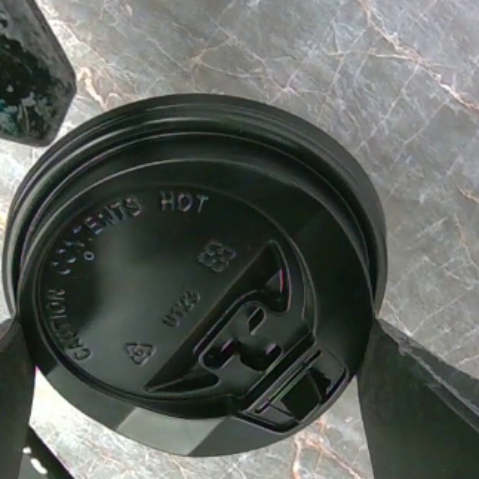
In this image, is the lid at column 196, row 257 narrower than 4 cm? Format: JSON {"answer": false}
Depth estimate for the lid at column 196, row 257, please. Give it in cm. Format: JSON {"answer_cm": 13.1}
